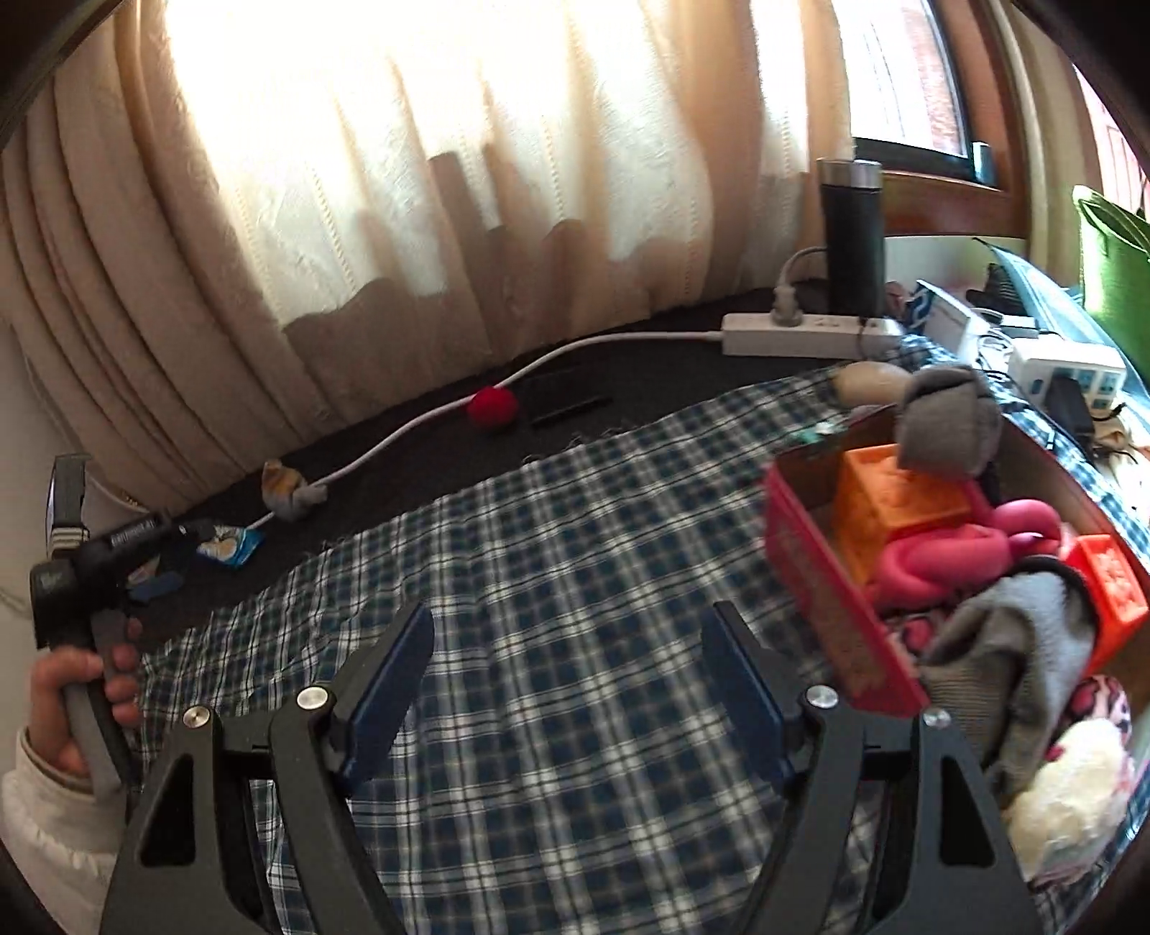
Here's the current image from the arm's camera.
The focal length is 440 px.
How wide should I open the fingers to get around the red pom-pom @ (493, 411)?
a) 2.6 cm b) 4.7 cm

b

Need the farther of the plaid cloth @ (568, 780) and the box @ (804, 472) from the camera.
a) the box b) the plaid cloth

a

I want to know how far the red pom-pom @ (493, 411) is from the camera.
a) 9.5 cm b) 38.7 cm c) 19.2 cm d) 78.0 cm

b

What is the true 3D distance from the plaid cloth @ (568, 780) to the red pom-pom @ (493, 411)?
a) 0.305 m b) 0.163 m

a

